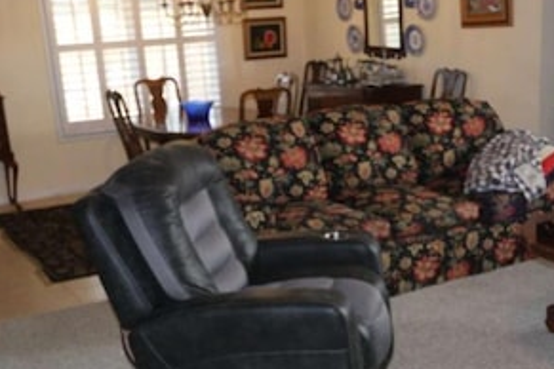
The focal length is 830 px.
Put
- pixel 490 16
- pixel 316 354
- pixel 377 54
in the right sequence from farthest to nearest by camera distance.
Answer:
pixel 377 54 > pixel 490 16 > pixel 316 354

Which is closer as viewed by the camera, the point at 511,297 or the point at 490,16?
the point at 511,297

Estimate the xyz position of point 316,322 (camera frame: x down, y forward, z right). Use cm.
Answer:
(45, 266, 13)

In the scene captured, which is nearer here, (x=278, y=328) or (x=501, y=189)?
(x=278, y=328)

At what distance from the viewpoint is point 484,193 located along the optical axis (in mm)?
4554

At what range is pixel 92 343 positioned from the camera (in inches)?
162

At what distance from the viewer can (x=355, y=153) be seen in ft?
15.6

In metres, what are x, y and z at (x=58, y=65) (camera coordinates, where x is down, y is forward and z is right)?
(-1.06, 7.89, -1.96)

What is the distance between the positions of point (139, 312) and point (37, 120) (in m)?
5.37

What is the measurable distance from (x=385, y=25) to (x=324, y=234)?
4544 millimetres

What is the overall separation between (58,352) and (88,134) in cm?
431

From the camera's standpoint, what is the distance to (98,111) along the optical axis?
8137mm

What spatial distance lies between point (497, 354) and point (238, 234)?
128cm

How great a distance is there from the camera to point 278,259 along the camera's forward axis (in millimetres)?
3455

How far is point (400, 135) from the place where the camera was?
4905 millimetres

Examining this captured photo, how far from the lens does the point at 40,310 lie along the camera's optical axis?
15.4ft

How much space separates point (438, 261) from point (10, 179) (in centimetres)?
459

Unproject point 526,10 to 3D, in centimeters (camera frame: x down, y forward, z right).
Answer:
(-128, 607, 184)

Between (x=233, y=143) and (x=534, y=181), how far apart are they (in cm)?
169

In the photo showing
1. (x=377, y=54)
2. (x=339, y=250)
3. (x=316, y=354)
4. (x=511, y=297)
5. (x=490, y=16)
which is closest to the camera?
(x=316, y=354)

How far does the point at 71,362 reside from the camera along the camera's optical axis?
3.91m

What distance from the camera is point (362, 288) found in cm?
310

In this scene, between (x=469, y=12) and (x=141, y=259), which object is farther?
(x=469, y=12)
